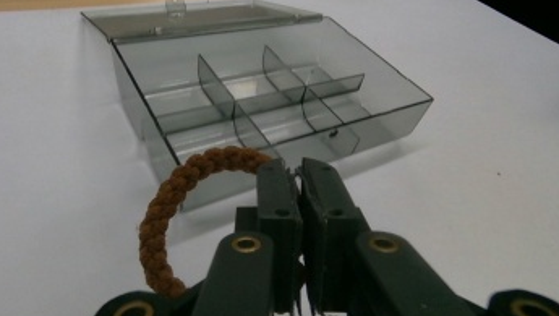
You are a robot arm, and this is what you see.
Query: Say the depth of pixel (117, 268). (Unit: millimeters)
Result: Around 164 mm.
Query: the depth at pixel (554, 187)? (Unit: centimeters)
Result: Estimated at 28.1 cm.
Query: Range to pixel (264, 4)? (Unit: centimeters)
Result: Pixel (264, 4) sits about 38.3 cm away.
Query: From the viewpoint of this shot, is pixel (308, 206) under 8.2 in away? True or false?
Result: true
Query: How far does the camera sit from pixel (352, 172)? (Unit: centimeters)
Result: Pixel (352, 172) sits about 24.5 cm away.
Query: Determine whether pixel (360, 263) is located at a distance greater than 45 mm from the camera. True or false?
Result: true
